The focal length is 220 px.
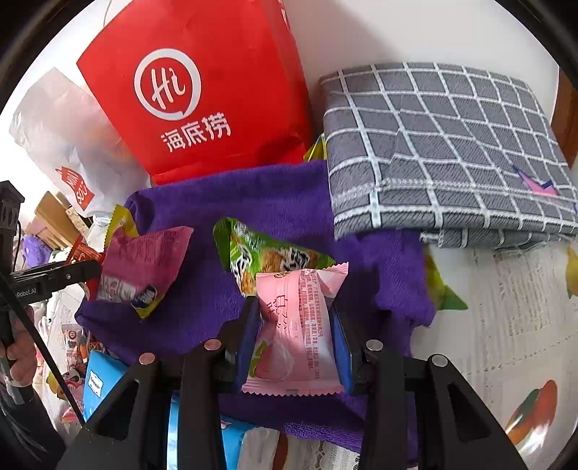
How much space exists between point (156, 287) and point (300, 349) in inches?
5.62

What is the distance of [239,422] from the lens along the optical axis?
0.085m

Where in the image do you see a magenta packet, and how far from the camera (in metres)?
[145, 268], 0.161 metres

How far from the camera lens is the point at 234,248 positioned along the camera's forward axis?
15.2 cm

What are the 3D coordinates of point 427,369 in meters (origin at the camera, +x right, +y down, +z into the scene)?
(0.050, 0.046, 0.062)

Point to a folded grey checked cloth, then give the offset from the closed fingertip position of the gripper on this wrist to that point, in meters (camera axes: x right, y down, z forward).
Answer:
(444, 152), offset (0.125, -0.115, 0.013)

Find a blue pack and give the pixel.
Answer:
(98, 383)

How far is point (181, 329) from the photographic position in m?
0.168

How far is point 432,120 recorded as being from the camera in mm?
165

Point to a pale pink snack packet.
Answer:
[294, 333]

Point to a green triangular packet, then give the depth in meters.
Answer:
(267, 253), 0.139 meters

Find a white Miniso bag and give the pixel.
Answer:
[69, 152]

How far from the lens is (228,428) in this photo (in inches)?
3.00

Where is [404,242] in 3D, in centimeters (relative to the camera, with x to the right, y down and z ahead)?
(7.2, -0.2, 13.3)

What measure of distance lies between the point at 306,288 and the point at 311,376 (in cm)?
4.6

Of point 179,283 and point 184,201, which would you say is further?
point 184,201

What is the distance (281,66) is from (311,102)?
0.381ft

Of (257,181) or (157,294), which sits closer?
(157,294)

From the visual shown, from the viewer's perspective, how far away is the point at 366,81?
0.648ft

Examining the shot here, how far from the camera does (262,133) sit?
7.70 inches

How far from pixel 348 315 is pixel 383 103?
211 mm

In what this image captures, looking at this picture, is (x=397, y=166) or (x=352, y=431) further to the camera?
(x=397, y=166)

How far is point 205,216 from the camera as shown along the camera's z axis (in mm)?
242
